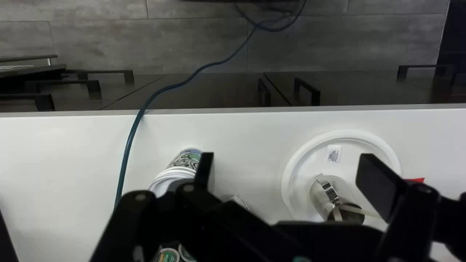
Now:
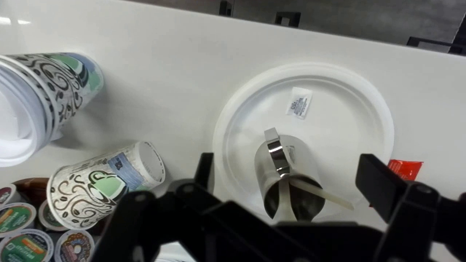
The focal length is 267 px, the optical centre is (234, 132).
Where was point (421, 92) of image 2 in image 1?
[411, 134]
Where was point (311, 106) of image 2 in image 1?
[342, 154]
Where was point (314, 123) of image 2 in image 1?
[345, 164]
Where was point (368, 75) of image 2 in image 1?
[374, 130]
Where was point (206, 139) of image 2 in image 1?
[276, 186]
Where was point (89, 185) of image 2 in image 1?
hidden
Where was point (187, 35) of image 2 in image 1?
[258, 126]
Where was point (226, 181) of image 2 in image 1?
[294, 212]
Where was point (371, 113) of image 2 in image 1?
[382, 154]
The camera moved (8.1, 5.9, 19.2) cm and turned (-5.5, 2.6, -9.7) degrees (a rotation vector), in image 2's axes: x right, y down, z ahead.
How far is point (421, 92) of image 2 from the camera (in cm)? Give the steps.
In image 1: (411, 134)
Lens distortion: small
Without the rotation = (411, 134) rotated by (5.5, -2.6, 9.7) degrees = (393, 137)
Disparity in y = 137 - 92 = 45 px
Pixels from centre = 137 - 132 = 5 px
Depth = (focal length * move down - pixels from centre * move ahead) / disparity = (267 * 5.9 - 5 * 19.2) / 45 = (1575.3 - 96) / 45 = 1479.3 / 45 = 32.9 cm
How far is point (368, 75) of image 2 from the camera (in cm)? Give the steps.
In image 1: (374, 130)
Lens distortion: small
Without the rotation = (374, 130) rotated by (5.5, -2.6, 9.7) degrees = (360, 127)
Disparity in y = 127 - 75 = 52 px
Pixels from centre = 127 - 132 = -5 px
Depth = (focal length * move down - pixels from centre * move ahead) / disparity = (267 * 5.9 - (-5) * 19.2) / 52 = (1575.3 - (-96)) / 52 = 1671.3 / 52 = 32.1 cm
